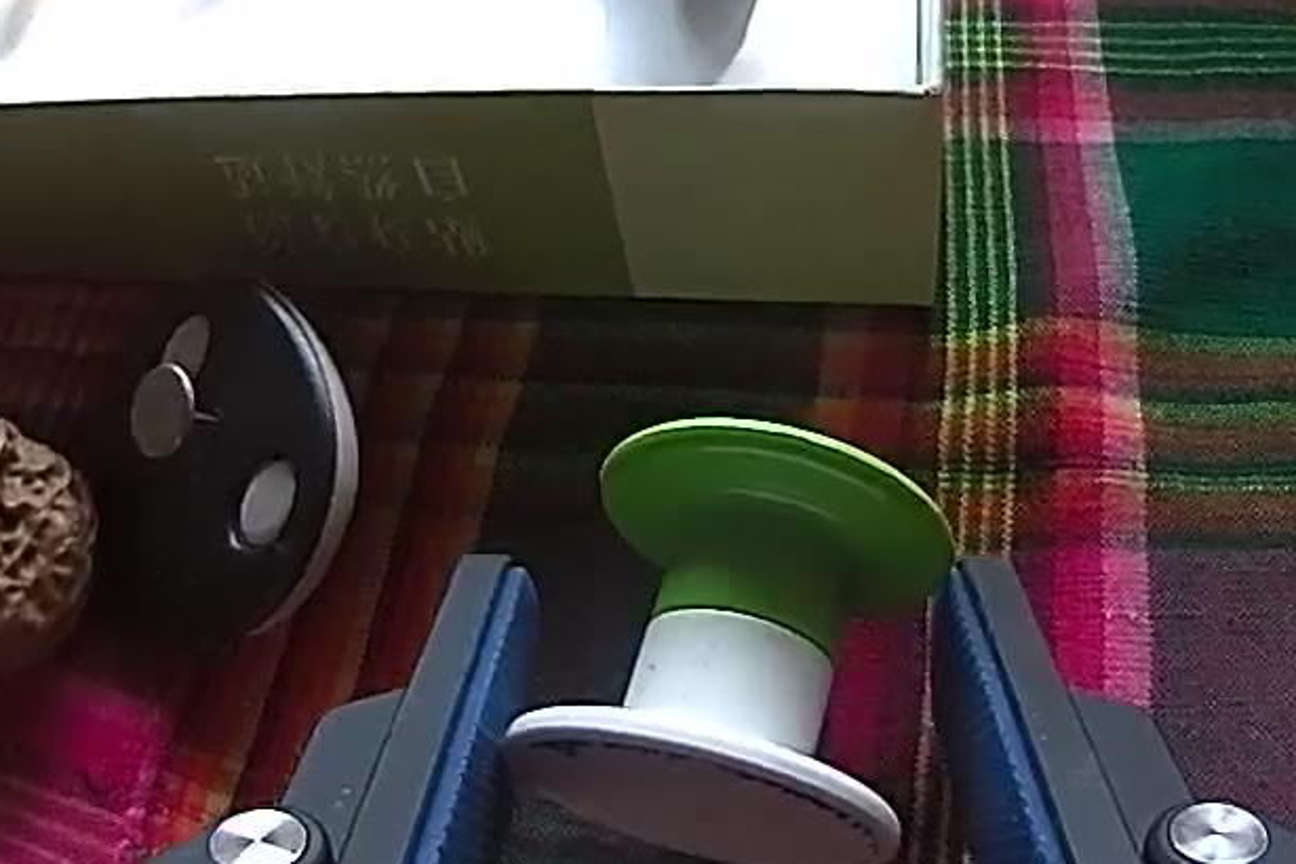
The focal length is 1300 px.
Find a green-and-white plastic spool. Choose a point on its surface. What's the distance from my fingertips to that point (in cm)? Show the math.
Where the fingertips would meet: at (729, 623), depth: about 12.9 cm
Green-and-white plastic spool: at (770, 529), depth: about 11.1 cm
Ahead = object depth - fingertip depth = 11.1 - 12.9 = -1.8 cm
Right of the fingertips: about 0.3 cm
Down from the fingertips: about -1.4 cm
Straight-line distance = sqrt(ahead^2 + right^2 + down^2) = sqrt((-1.8)^2 + 0.3^2 + (-1.4)^2) = 2.3 cm
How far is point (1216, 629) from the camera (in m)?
0.13
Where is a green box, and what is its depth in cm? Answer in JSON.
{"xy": [418, 159], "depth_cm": 14.9}
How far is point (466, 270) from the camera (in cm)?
16.4
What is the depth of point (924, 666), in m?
0.13
